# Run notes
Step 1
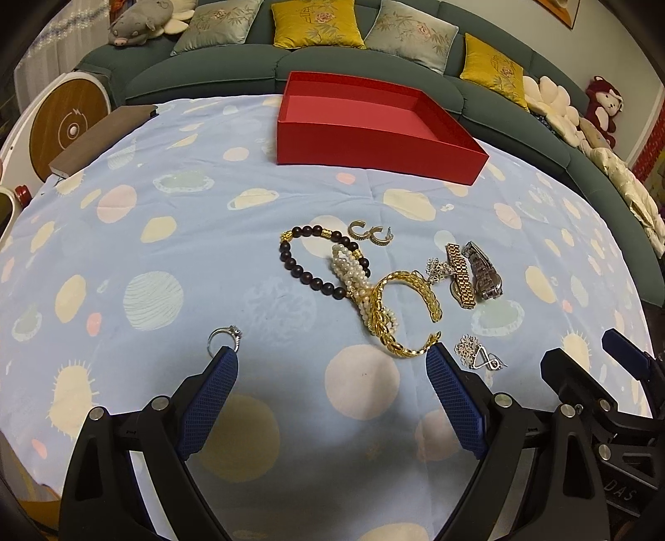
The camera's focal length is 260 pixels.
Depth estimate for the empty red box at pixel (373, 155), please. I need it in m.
roughly 0.242 m
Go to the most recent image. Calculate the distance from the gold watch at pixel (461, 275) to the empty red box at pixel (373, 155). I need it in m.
roughly 0.148 m
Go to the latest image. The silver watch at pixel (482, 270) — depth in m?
roughly 0.195 m
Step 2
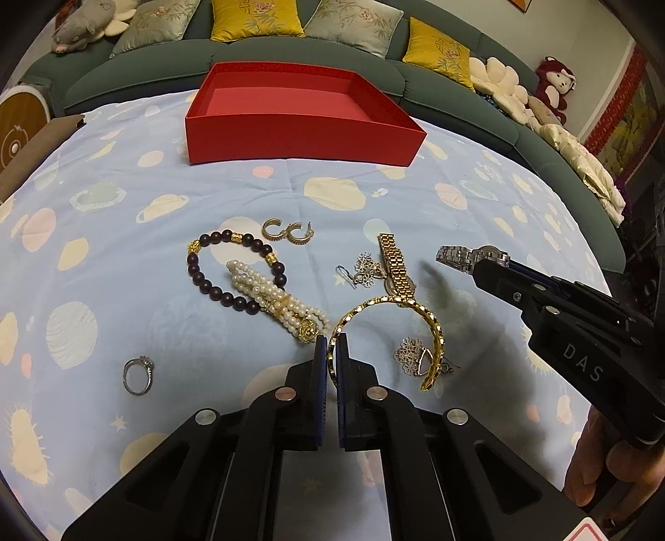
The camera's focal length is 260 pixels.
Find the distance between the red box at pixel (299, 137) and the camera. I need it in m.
roughly 0.210 m
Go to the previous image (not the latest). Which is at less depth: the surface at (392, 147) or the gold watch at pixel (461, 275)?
the gold watch at pixel (461, 275)
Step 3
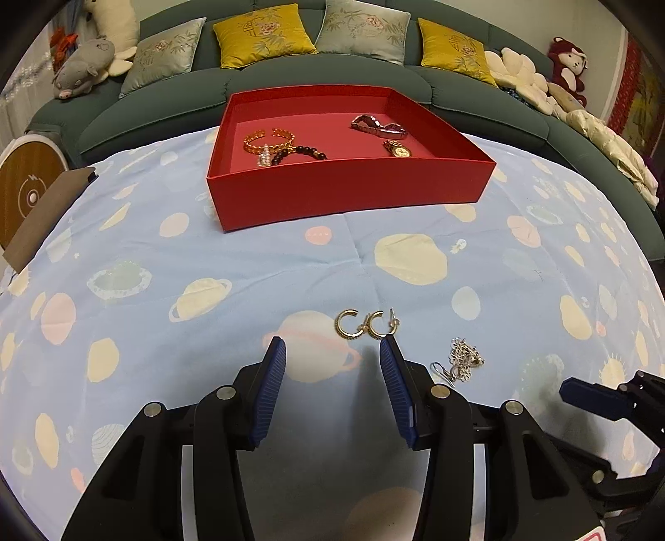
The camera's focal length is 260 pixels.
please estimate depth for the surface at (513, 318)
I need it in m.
roughly 0.153 m
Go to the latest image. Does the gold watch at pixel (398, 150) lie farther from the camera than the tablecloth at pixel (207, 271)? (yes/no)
yes
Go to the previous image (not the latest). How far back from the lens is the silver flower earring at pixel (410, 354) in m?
roughly 0.154 m
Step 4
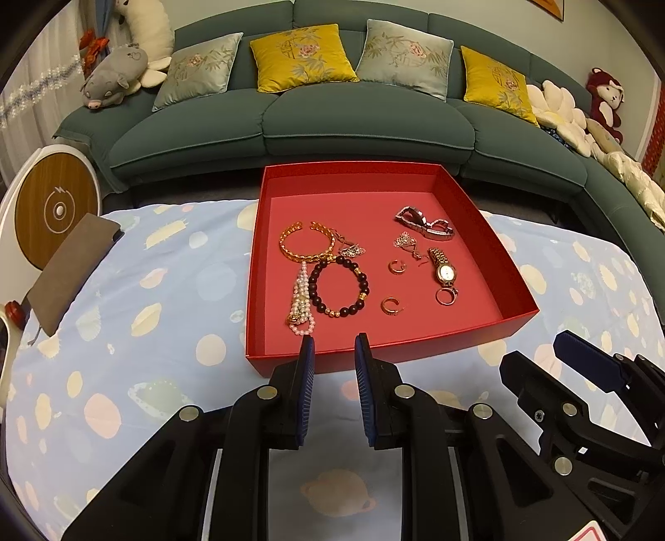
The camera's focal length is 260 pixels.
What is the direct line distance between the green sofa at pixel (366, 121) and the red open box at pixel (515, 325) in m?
roughly 0.718 m
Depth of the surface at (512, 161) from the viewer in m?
roughly 0.691 m
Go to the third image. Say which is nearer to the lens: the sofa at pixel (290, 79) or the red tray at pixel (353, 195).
the red tray
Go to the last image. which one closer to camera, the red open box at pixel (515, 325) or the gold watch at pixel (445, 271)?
the red open box
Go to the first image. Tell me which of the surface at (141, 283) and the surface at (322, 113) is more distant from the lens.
the surface at (322, 113)
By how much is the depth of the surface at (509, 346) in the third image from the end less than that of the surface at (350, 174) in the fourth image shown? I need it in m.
0.139 m
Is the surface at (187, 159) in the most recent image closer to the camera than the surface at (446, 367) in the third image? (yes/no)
no
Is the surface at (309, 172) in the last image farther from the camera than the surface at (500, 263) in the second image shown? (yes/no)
yes
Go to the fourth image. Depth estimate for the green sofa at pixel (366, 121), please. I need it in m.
roughly 0.675 m
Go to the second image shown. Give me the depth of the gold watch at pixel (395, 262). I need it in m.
roughly 0.184 m
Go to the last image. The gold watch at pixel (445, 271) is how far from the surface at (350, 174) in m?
roughly 0.173 m
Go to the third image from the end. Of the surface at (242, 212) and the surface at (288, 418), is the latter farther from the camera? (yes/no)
no
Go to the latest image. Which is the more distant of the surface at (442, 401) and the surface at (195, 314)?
the surface at (195, 314)
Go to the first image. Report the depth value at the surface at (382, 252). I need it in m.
roughly 0.199 m
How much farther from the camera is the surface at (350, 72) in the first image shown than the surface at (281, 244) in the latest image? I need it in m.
0.417 m
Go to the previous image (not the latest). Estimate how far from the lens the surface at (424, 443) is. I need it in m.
roughly 0.062 m
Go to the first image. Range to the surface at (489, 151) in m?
roughly 0.370 m
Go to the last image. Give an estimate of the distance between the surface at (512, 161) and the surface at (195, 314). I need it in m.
roughly 1.015 m
